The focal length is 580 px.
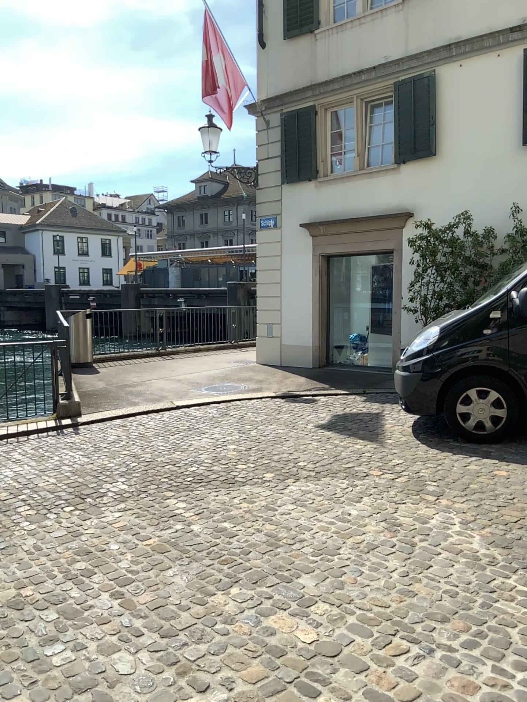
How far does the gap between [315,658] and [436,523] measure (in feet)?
5.11

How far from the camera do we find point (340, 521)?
3.68 metres

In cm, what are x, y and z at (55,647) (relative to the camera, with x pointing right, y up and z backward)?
(-88, -126, -246)

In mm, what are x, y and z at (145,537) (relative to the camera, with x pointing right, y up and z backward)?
(-721, -1142, -3535)

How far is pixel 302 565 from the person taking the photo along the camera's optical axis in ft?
10.2

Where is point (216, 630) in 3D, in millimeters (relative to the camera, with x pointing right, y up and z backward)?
(-206, -1218, -2521)

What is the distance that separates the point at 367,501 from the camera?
13.1ft

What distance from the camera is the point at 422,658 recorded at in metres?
2.28

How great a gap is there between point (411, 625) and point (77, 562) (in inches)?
72.0

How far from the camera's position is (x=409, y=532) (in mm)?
3492

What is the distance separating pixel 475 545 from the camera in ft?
10.8

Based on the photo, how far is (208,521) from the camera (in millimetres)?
3762

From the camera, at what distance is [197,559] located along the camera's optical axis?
3219mm

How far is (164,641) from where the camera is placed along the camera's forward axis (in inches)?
96.8
